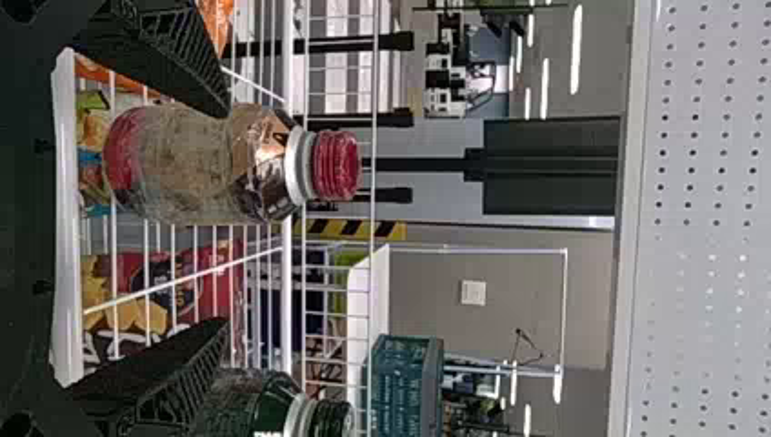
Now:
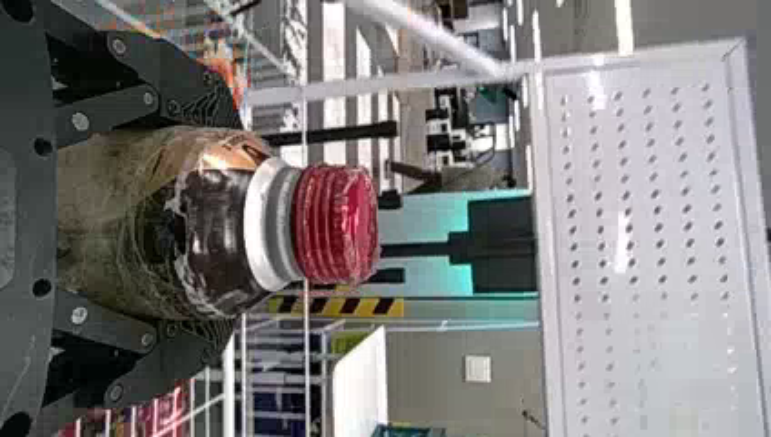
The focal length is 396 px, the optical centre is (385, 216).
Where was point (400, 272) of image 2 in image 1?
[409, 191]
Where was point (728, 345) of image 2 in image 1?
out of view
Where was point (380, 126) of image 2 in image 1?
[393, 36]
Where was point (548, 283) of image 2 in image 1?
[633, 134]
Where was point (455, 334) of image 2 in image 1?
[455, 257]
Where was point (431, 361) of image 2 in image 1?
[429, 284]
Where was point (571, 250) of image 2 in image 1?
[663, 100]
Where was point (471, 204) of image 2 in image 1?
[487, 123]
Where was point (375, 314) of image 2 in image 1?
[376, 236]
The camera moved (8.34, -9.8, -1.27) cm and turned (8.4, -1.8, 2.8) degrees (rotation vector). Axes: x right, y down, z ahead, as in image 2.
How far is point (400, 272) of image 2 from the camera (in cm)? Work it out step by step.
Same point in image 1: (409, 191)
Lens distortion: small
With the camera's turn undone = (409, 191) rotated by (-8.4, 1.8, -2.8) degrees = (422, 248)
Parallax in y = 248 - 272 = -24 px
Pixels from centre = 248 - 216 = 32 px
Depth = (focal length · move down - pixels from centre · move ahead) / parallax = (396 · (-9.8) - 32 · (-1.27)) / (-24) = (-3880.8 - (-40.64)) / (-24) = -3840.16 / (-24) = 160.0 cm
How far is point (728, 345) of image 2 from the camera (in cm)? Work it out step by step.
Same point in image 1: out of view, so can't triangulate
Depth by eye ≈ 34.4 cm
